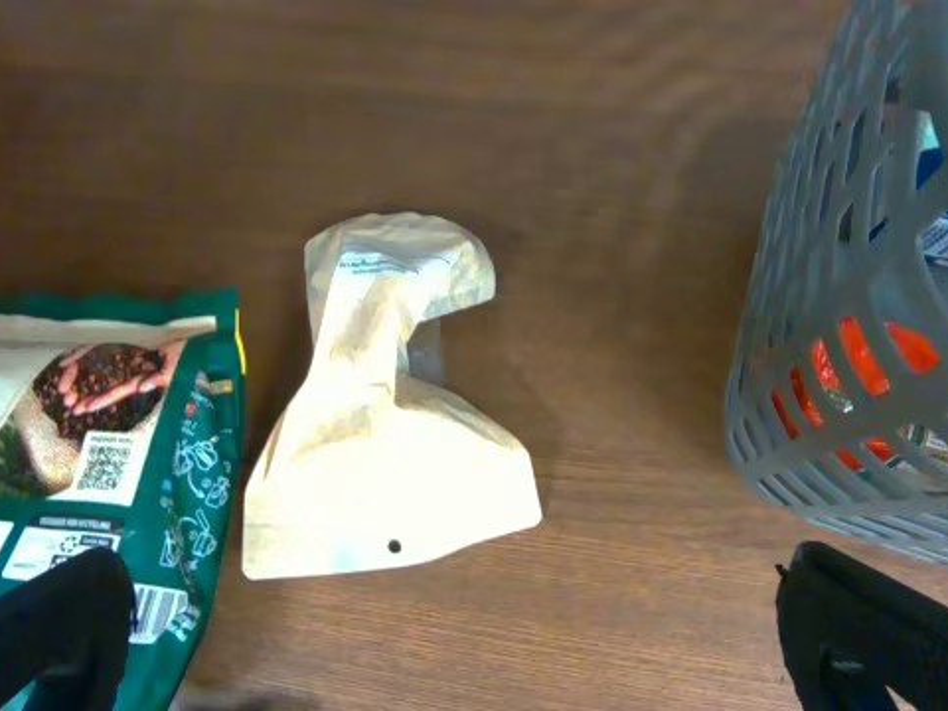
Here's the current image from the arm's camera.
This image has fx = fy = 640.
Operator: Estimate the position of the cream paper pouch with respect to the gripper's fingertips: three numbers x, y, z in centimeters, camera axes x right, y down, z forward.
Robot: -4.0, 2.8, 22.0
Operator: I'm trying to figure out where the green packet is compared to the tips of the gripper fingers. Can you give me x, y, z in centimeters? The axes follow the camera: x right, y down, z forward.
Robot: -20.2, -0.1, 20.5
